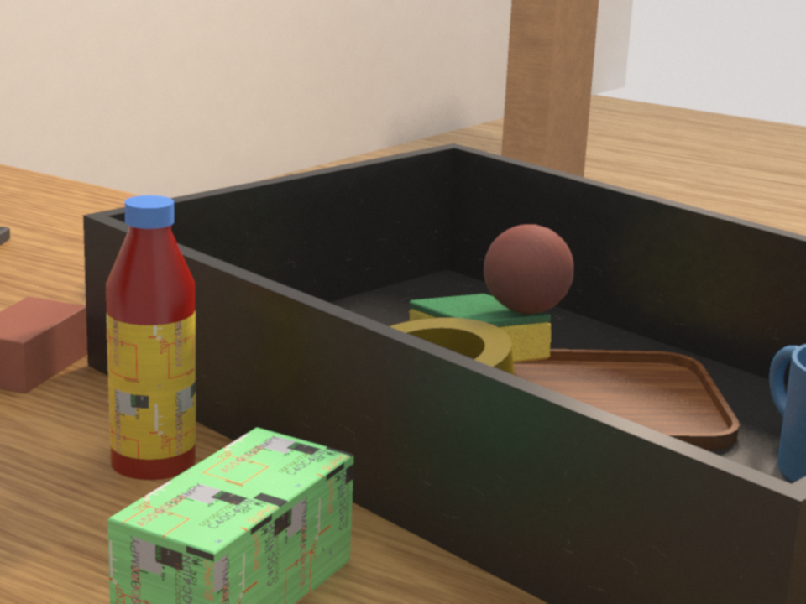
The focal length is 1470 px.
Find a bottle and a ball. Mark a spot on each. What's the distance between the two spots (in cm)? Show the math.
Bottle: at (151, 347), depth ≈ 91.5 cm
Ball: at (528, 269), depth ≈ 106.3 cm
Offset across the image ≈ 25.3 cm
Depth offset = 106.3 - 91.5 = 14.8 cm
Distance = √(offset across the image² + depth offset²) = √(25.3² + 14.8²) = 29.3 cm
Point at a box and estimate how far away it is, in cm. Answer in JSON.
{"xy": [237, 527], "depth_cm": 74.7}
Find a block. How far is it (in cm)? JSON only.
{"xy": [39, 341], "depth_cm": 107.4}
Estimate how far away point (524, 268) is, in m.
1.06
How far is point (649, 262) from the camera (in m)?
1.21
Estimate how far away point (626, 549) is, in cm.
77.2
